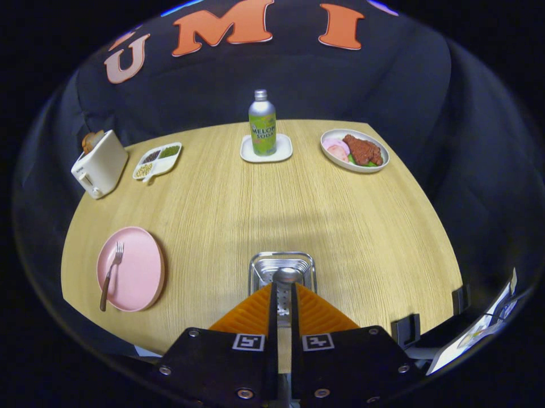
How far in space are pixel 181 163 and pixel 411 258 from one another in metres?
0.620

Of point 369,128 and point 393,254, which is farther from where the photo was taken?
point 369,128

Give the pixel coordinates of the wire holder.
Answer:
(283, 266)

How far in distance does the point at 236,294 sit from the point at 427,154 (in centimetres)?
87.0

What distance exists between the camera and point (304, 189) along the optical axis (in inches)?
15.03

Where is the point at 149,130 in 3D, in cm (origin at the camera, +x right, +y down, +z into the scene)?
(-58.5, -40.6, 66.9)

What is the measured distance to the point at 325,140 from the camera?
49.2cm

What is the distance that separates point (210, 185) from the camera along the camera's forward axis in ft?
1.362

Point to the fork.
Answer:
[110, 276]

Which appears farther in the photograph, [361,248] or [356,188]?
[356,188]

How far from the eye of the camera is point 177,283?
26.4 cm

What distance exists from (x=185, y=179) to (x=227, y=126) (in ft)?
1.082

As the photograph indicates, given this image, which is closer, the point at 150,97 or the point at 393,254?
the point at 393,254

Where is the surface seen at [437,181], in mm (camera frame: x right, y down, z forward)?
(694, -125, 551)

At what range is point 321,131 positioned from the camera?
0.554 meters

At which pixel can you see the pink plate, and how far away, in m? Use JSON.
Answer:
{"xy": [139, 272], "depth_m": 0.271}

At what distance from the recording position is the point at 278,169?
1.419ft

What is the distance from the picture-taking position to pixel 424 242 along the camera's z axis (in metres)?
0.267

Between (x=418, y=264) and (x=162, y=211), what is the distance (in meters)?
0.543

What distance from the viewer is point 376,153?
0.424m
